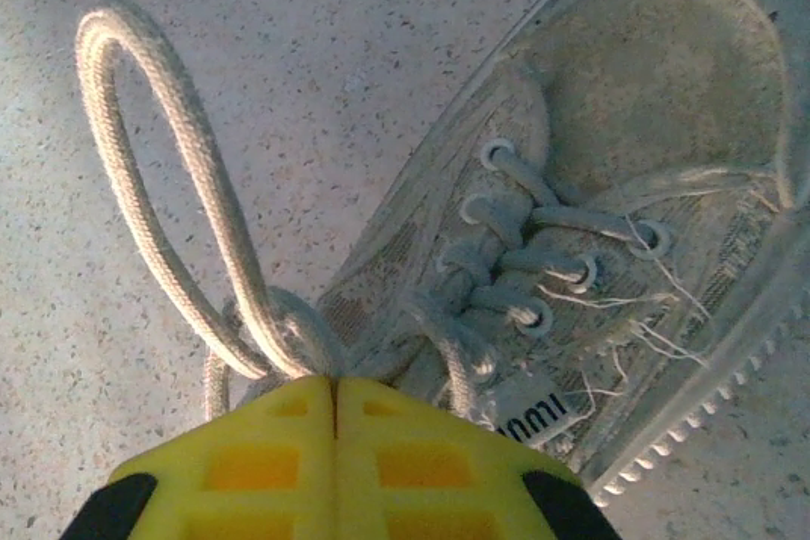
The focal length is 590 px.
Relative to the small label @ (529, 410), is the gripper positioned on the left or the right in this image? left
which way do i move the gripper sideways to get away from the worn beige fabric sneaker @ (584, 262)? left
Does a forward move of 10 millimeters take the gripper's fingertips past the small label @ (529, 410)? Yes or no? No.
